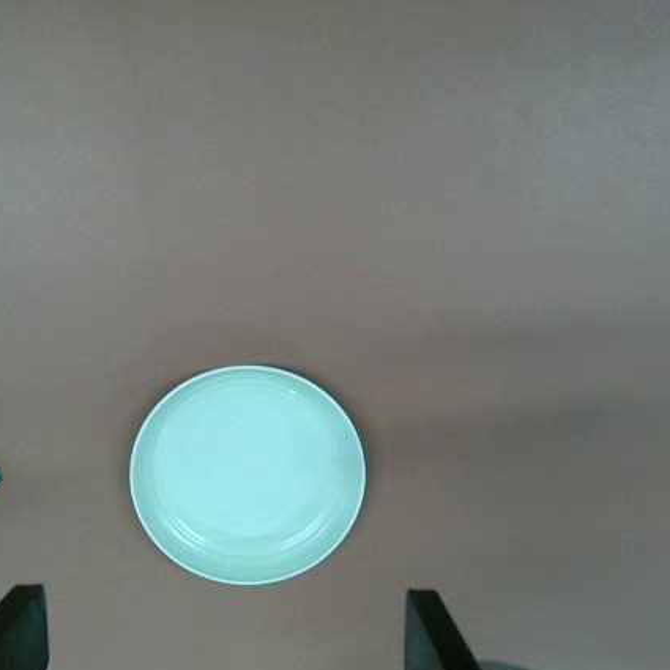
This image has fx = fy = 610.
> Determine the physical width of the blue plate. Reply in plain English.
About 19.6 cm across.
